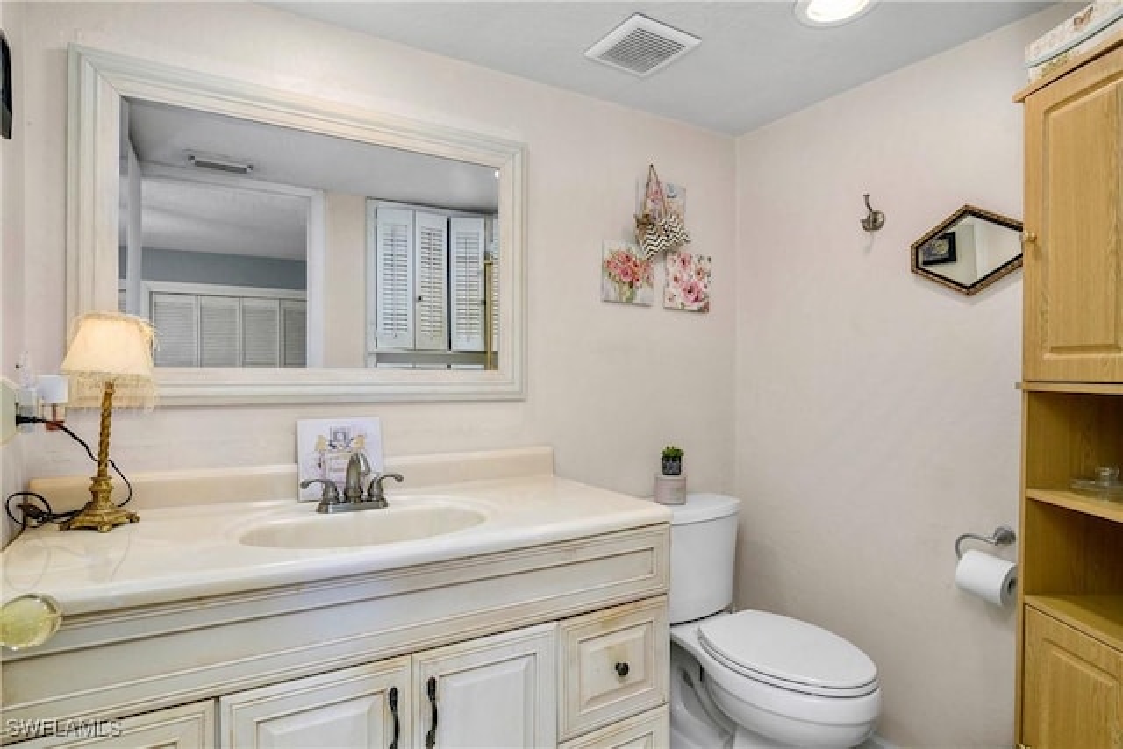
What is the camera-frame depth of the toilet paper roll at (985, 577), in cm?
159.5
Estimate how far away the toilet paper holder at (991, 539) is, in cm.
164.6
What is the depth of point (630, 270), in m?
2.13
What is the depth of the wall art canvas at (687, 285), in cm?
227.7
